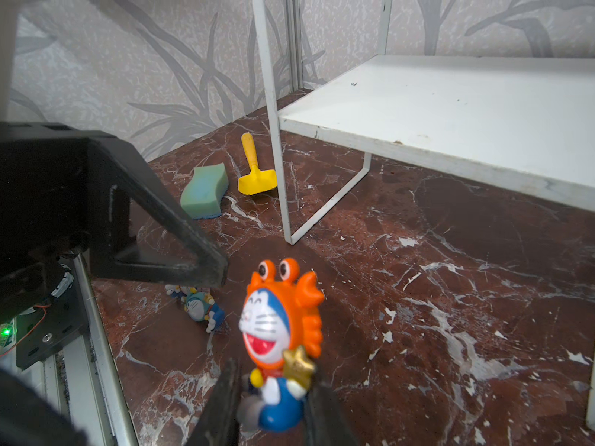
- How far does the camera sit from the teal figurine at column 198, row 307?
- approximately 256 mm
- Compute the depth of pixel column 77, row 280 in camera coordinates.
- approximately 319 mm
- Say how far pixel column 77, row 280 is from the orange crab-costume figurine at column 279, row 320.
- approximately 391 mm
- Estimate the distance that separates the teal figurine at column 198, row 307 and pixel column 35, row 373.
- approximately 188 mm
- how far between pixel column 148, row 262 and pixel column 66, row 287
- approximately 312 mm
